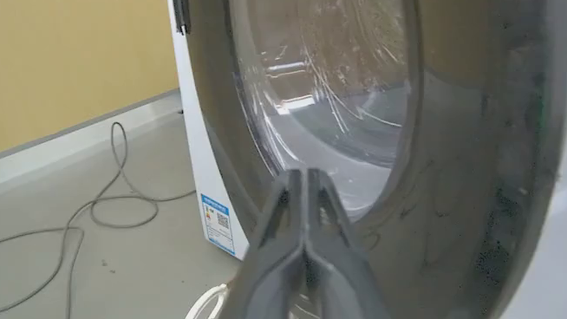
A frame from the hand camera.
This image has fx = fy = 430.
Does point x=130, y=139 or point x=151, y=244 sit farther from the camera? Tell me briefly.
Point x=130, y=139, by depth.

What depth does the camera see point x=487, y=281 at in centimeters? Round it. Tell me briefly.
I'd estimate 17 centimetres.

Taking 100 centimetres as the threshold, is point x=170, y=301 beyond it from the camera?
No.

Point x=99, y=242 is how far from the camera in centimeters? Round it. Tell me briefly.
Its depth is about 87 centimetres.

